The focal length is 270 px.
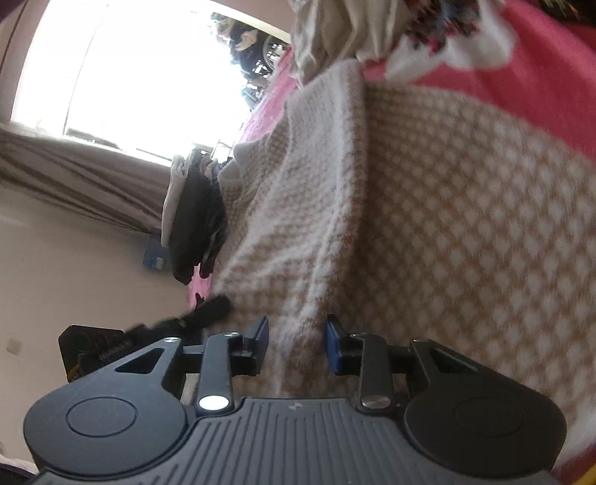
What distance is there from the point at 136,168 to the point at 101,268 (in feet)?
2.340

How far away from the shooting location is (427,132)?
0.163 metres

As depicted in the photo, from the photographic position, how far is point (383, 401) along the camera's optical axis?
56 millimetres

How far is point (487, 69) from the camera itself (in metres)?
0.135

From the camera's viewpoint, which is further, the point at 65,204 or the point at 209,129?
the point at 209,129

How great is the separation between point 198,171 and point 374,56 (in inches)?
16.63

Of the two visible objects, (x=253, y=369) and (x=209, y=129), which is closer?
(x=253, y=369)

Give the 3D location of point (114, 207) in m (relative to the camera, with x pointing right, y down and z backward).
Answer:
(-1.273, -0.331, -1.623)

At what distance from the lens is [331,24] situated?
0.317 meters

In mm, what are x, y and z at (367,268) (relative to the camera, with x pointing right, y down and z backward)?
(49, 9, -188)

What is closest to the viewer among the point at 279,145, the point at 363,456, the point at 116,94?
the point at 363,456

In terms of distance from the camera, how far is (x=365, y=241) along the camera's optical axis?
0.194 metres

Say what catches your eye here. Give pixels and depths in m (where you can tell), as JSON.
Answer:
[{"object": "bright window", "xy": [141, 75]}, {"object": "coat", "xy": [465, 231], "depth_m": 0.129}, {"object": "pink bed", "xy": [551, 75]}]

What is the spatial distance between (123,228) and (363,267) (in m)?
2.099

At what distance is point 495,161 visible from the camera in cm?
11.7

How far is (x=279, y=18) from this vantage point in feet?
4.191

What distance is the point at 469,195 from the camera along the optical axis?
130 millimetres

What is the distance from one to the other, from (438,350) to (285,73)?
839 mm
